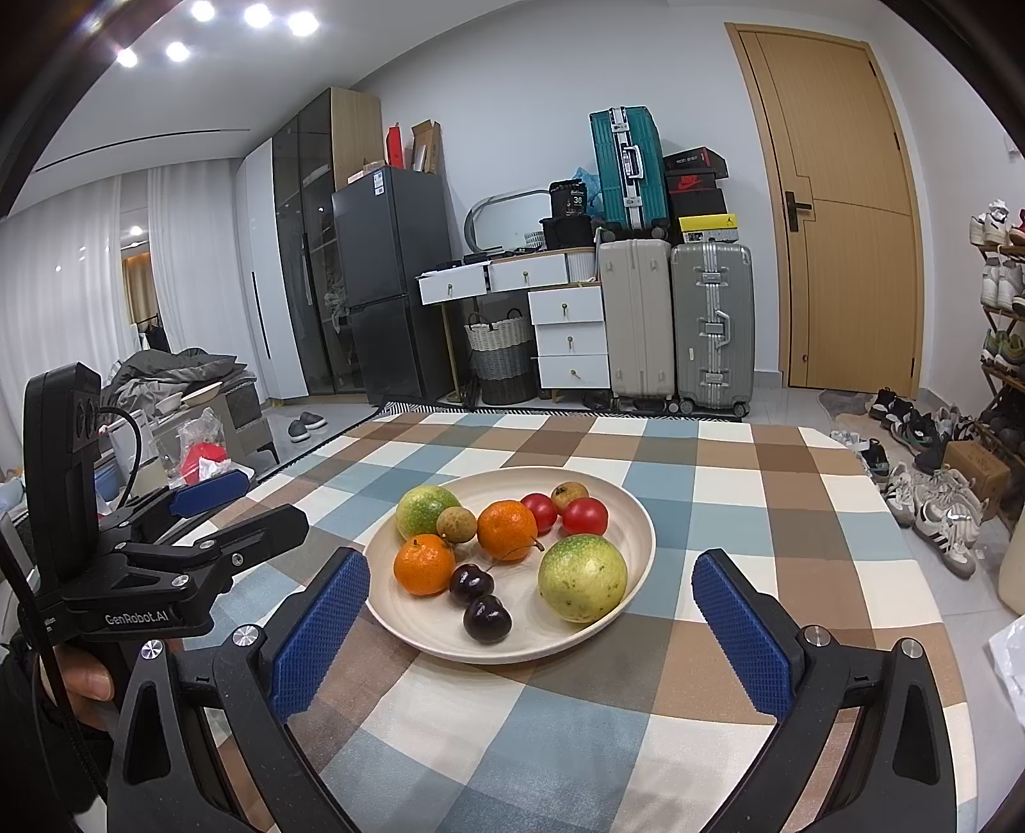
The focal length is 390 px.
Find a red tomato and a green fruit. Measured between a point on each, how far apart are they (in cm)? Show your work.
Red tomato: at (585, 516), depth ≈ 29.8 cm
Green fruit: at (582, 577), depth ≈ 20.8 cm
Difference in the image plane ≈ 2.2 cm
Depth difference = 29.8 − 20.8 = 9.0 cm
Distance = √(difference in the image plane² + depth difference²) = √(2.2² + 9.0²) = 9.3 cm
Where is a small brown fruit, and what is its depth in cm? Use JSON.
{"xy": [564, 493], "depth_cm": 32.8}
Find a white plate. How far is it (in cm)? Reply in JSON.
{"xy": [425, 623], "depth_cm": 24.2}
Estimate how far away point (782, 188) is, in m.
1.555
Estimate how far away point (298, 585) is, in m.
0.289
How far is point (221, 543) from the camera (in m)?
0.113
